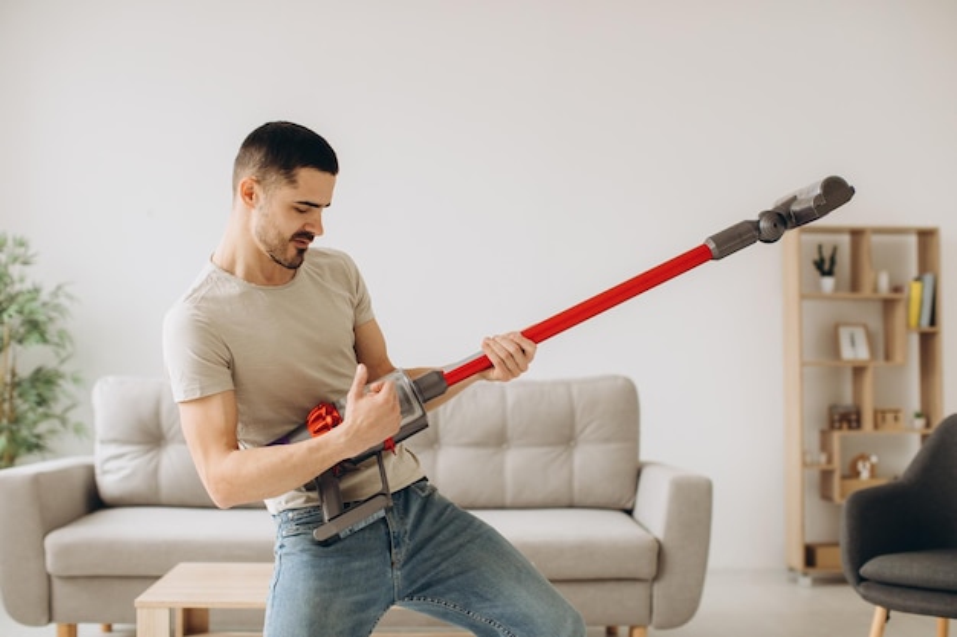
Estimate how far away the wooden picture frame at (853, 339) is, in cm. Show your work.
Endpoints: (853, 323), (853, 360)
Physical size ≈ 17.1 cm
Size in pixels = 360 - 323 = 37 px
Focal length ≈ 920 px
Distance = focal length * physical size / size in pixels = 920 * 17.1 / 37 = 425.2 cm
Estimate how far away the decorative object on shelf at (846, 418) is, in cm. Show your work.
Endpoints: (828, 417), (860, 417)
Physical size ≈ 14.6 cm
Size in pixels = 860 - 828 = 32 px
Distance = focal length * physical size / size in pixels = 920 * 14.6 / 32 = 419.8 cm
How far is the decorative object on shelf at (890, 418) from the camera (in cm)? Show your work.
Endpoints: (874, 418), (903, 418)
Physical size ≈ 13.4 cm
Size in pixels = 903 - 874 = 29 px
Distance = focal length * physical size / size in pixels = 920 * 13.4 / 29 = 425.1 cm
